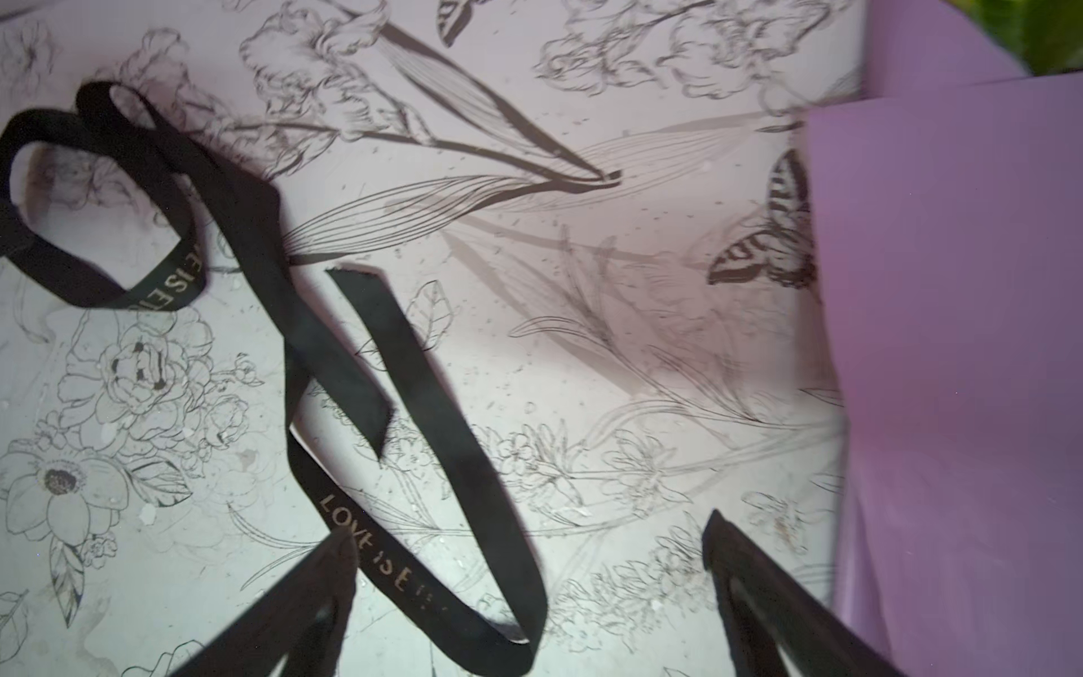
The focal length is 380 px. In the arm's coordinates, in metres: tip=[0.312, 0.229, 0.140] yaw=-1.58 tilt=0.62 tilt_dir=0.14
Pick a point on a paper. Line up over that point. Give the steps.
Paper: pixel (558, 170)
Spot straight below the gripper: (552, 457)
Gap right in the picture ≈ 0.006 m
Gap up in the picture ≈ 0.163 m
Picture right, in the arm's axes = (cos(yaw), sin(yaw)) = (cos(-1.58), sin(-1.58)) = (-0.009, -1.000)
Picture up, in the arm's axes = (-sin(yaw), cos(yaw)) = (1.000, -0.009)
Move = gap right × picture right + gap up × picture up = 0.006 × (-0.009, -1.000) + 0.163 × (1.000, -0.009) = (0.163, -0.007) m
Target = tip + move = (0.312, 0.229) + (0.163, -0.007) = (0.475, 0.222) m
Length of the move = √(0.163² + (-0.007)²) = 0.163 m
Already lined up (within 0.02 m)? 0.163 ≥ 0.02, so no
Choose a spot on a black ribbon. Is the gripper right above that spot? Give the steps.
Black ribbon: pixel (155, 153)
Spot straight below the gripper: (552, 457)
Gap right in the picture ≈ -0.268 m
Gap up in the picture ≈ 0.187 m
Picture right, in the arm's axes = (cos(yaw), sin(yaw)) = (cos(-1.58), sin(-1.58)) = (-0.009, -1.000)
Picture up, in the arm's axes = (-sin(yaw), cos(yaw)) = (1.000, -0.009)
Move = gap right × picture right + gap up × picture up = -0.268 × (-0.009, -1.000) + 0.187 × (1.000, -0.009) = (0.189, 0.266) m
Target = tip + move = (0.312, 0.229) + (0.189, 0.266) = (0.501, 0.495) m
Length of the move = √(0.189² + 0.266²) = 0.326 m
Lined up (within 0.02 m)? 0.326 ≥ 0.02, so no
